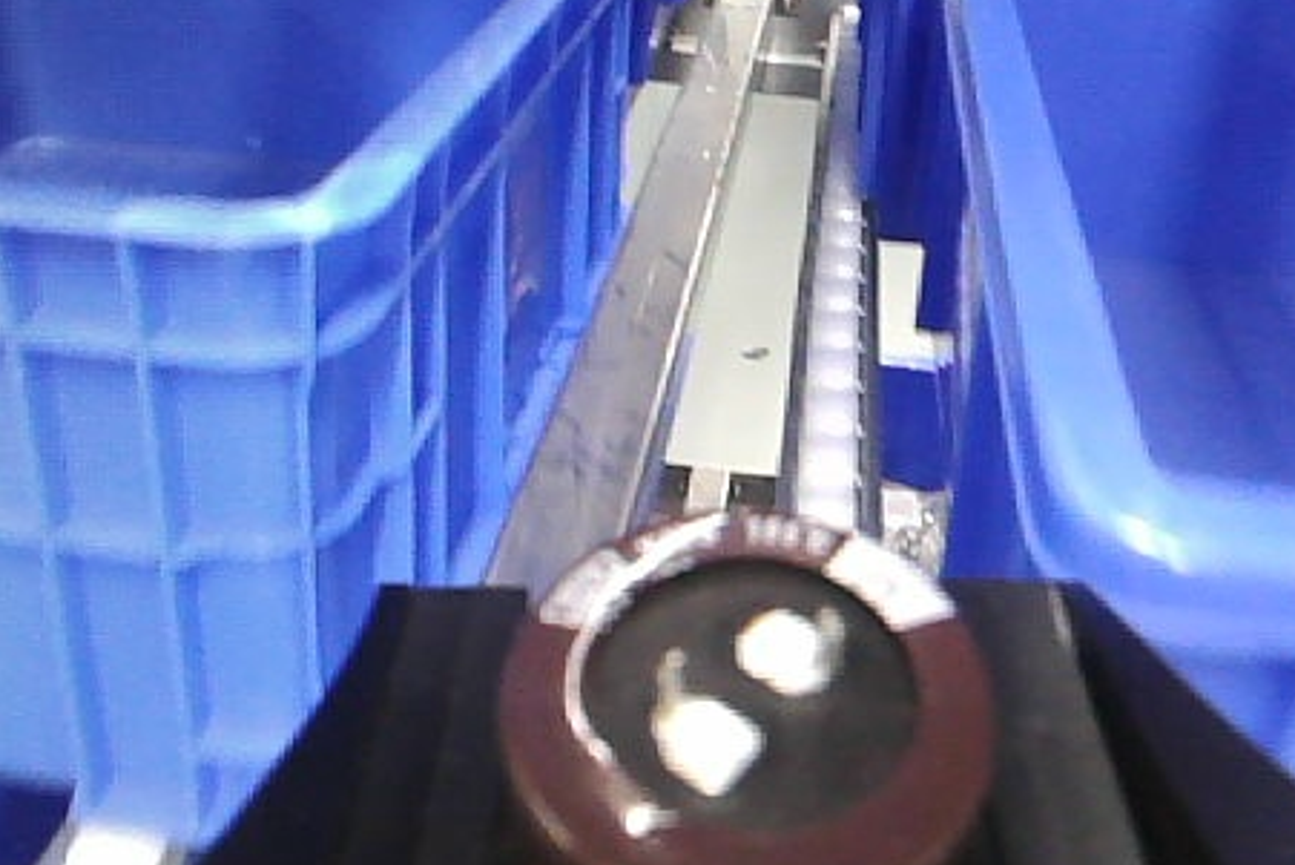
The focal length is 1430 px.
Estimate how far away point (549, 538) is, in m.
0.440
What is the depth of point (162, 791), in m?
0.343
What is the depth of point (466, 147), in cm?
36.3
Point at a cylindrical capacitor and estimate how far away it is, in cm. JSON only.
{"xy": [745, 714], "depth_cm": 8.5}
